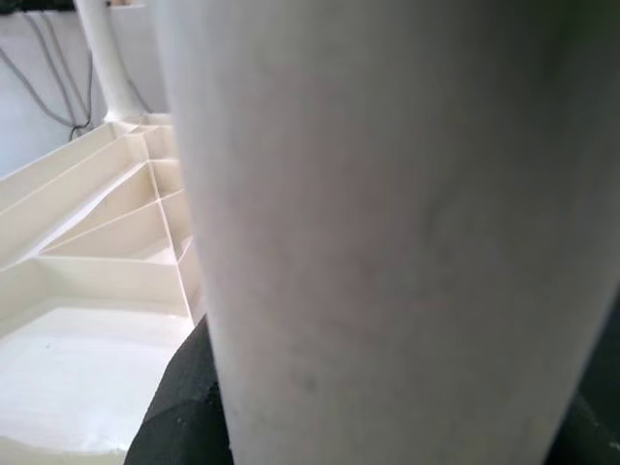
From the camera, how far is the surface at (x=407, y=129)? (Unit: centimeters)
4.1
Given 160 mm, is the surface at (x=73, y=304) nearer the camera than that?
No
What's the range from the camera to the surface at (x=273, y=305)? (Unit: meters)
0.053
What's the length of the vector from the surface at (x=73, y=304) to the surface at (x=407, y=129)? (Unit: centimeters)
26.6
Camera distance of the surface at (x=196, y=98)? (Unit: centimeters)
4.8
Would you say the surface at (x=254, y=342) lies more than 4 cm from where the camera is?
Yes
